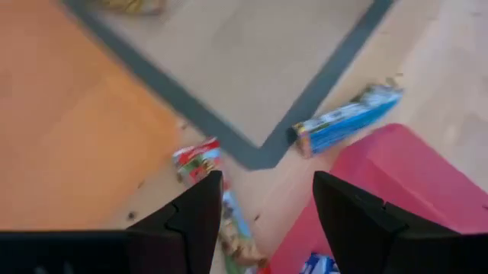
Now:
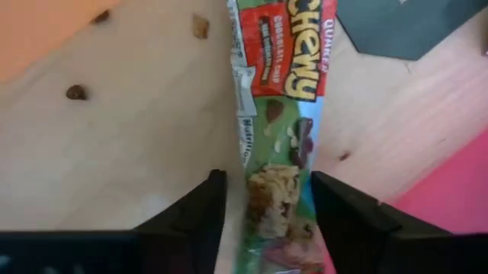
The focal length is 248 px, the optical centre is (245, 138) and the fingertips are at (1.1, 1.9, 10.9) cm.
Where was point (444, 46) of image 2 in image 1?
[284, 158]
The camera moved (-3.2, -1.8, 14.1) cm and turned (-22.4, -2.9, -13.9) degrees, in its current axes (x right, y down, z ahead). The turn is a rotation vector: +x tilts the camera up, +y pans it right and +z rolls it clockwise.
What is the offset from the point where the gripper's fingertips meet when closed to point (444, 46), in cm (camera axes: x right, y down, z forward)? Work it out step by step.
Same point in image 1: (284, 158)
Lens distortion: small
Corrected for the turn = (284, 158) rotated by (22.4, 2.9, 13.9) degrees = (305, 70)
Disparity in x = 305 − 444 = -139 px
Pixels from centre = 305 − 245 = 60 px
Depth = (focal length × move right − pixels from centre × move ahead) ÷ disparity = (248 × (-3.2) − 60 × 14.1) ÷ (-139) = (-793.6 − 846) ÷ (-139) = -1639.6 ÷ (-139) = 11.8 cm
Right of the camera ≈ 9.6 cm
Down from the camera ≈ -4.5 cm
From the fingertips = (right, down, depth) − fingertips = (9.6, -4.5, 11.8) − (1.1, 1.9, 10.9) = (8.5, -6.4, 0.9) cm
Between the fingers? no
